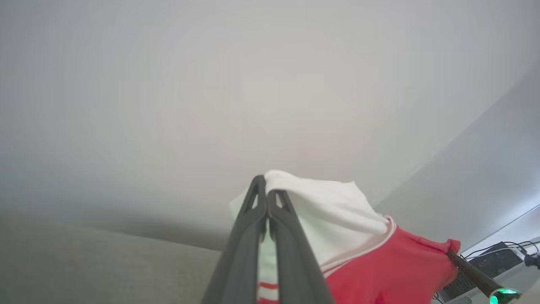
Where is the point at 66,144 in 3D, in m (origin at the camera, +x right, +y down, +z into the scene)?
(-0.356, 0.003, 0.344)

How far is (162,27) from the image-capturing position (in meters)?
0.28

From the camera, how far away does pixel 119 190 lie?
40.2 cm

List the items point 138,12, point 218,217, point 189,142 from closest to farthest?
point 138,12, point 189,142, point 218,217

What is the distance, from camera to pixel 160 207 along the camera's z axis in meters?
0.44

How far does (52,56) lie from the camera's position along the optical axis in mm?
275

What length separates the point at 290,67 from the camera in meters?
0.33

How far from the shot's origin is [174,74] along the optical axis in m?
0.31

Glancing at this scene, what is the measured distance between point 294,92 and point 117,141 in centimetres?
31.9

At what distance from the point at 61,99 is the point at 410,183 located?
0.72 meters

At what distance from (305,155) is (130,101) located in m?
0.32

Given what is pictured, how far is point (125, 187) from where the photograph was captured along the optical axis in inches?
15.83

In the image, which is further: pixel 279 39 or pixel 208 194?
pixel 208 194

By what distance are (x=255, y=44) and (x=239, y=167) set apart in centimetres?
22.5

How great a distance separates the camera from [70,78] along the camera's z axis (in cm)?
29.3

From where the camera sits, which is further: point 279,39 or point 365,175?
point 365,175

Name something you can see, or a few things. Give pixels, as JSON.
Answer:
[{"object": "dark box", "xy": [502, 249]}]

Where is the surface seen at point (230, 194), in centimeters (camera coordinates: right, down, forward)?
(-8.5, 11.2, 44.2)
